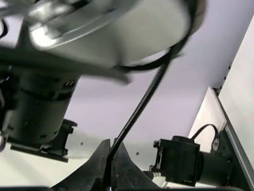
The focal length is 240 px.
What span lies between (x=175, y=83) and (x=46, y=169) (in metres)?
0.537

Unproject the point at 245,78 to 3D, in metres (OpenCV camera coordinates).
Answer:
(0.230, -0.033, 0.466)

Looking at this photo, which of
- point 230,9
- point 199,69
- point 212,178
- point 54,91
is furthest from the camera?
point 199,69

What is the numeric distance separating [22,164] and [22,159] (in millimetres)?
22

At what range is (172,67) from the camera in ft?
2.269

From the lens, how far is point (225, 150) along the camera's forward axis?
1.520 ft

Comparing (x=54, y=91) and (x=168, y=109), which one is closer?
(x=54, y=91)

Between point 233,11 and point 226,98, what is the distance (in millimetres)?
224

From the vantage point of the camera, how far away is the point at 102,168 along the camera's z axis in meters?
0.094

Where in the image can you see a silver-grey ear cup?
[108, 9]

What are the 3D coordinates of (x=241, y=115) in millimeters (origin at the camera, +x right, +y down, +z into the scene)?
(214, 38, 443)

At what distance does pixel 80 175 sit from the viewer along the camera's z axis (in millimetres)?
86

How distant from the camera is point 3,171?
0.794 m

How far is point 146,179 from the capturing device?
0.082 m

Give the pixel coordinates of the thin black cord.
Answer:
(141, 108)

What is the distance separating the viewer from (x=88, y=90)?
733 mm

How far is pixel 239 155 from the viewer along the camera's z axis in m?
0.414

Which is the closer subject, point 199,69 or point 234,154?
point 234,154

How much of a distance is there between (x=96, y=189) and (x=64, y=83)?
14.0 cm
